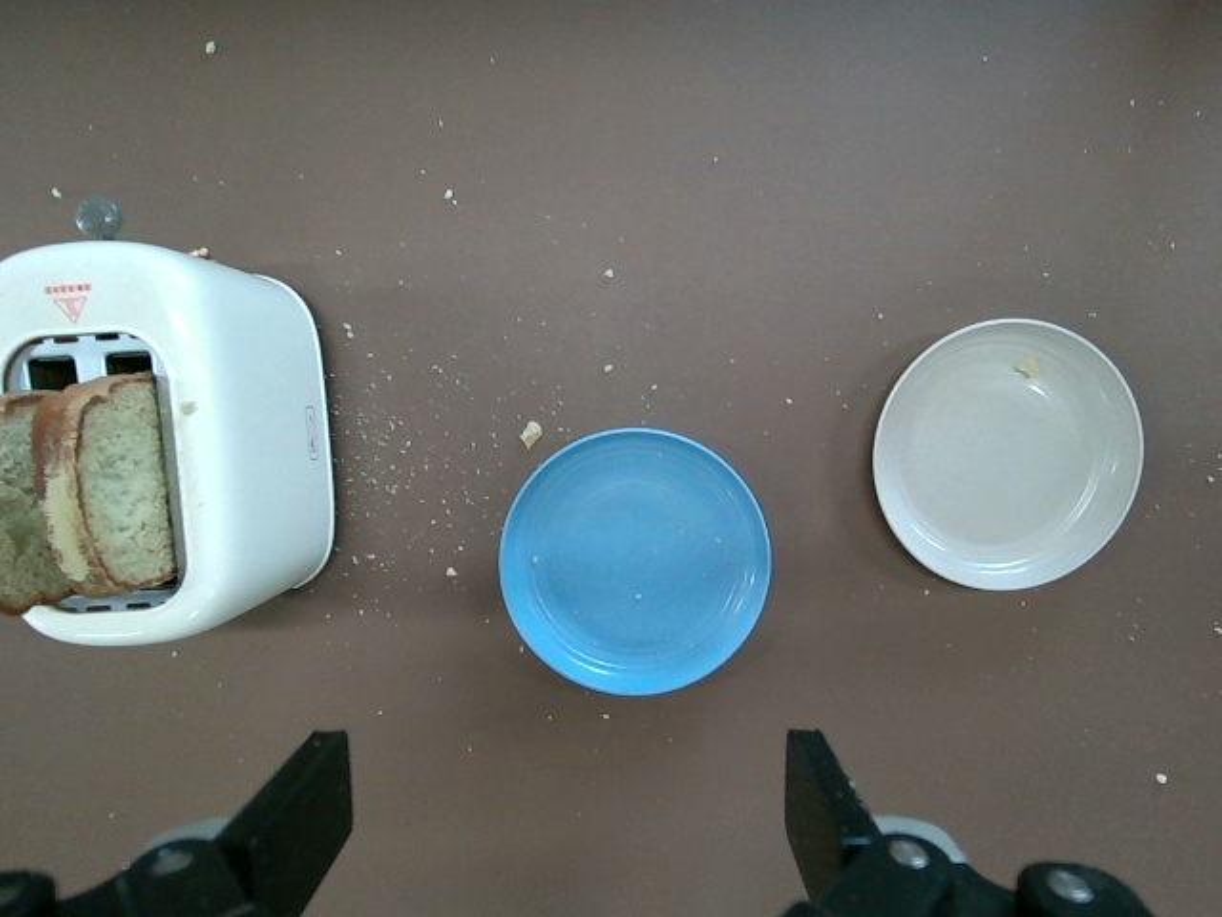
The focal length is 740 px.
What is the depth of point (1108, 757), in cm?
57.3
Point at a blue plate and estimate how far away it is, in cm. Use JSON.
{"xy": [634, 543], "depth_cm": 55.6}
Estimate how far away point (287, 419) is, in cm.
47.3
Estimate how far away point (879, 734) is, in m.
0.573
